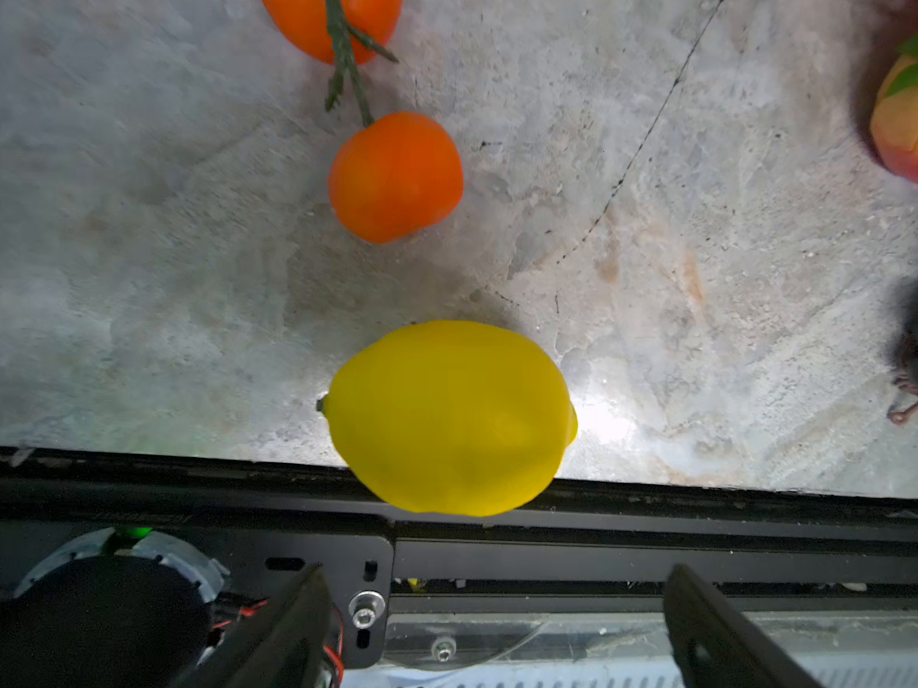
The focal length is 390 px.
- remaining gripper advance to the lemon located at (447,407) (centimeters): 3.4
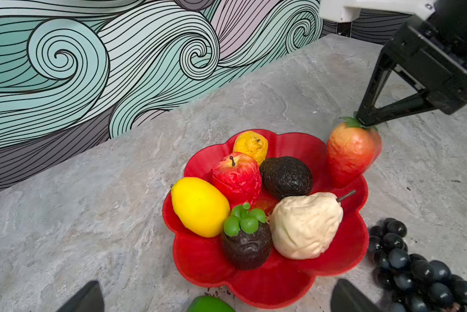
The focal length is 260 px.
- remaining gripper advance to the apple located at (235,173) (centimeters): 22.4
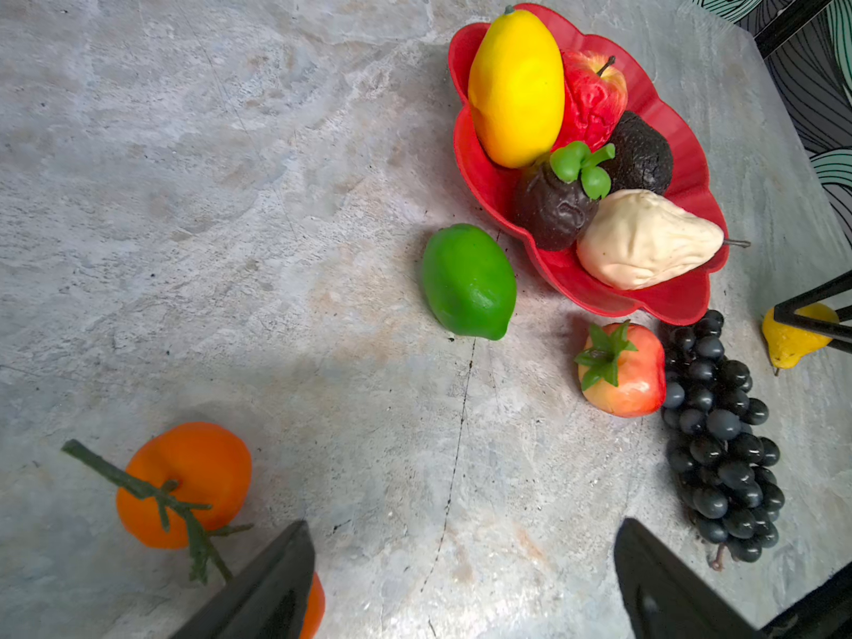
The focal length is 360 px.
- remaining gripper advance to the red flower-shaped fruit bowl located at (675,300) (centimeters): 17.8
